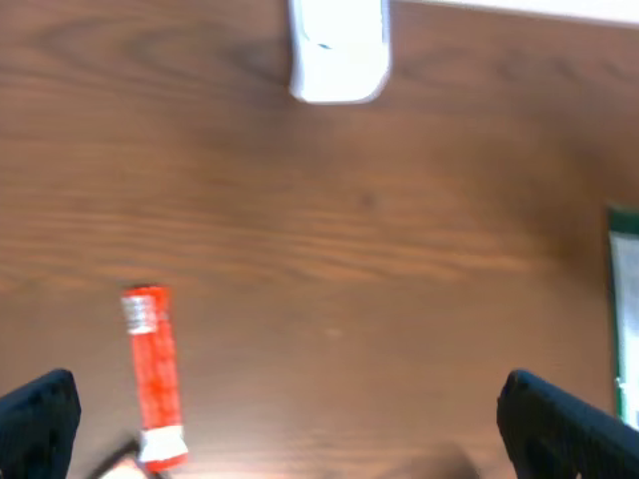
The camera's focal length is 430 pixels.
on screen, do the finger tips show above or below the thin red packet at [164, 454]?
above
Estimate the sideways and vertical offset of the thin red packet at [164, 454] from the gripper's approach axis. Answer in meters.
0.106 m left, 0.260 m down
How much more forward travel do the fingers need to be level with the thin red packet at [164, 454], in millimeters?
183 mm
